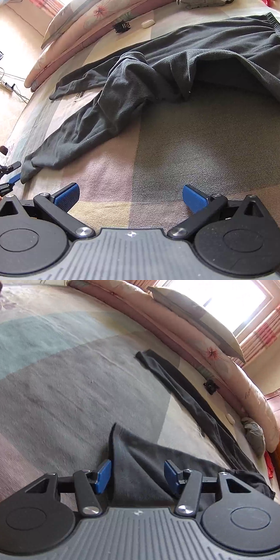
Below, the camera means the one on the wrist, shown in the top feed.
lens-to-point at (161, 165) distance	18.7 cm
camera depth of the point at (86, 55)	71.1 cm
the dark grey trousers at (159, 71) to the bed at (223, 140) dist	12.6 cm
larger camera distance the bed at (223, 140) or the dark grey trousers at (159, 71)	the dark grey trousers
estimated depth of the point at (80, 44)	83.7 cm
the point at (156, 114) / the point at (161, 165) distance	8.1 cm
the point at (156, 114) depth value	23.3 cm
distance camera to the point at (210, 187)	14.5 cm
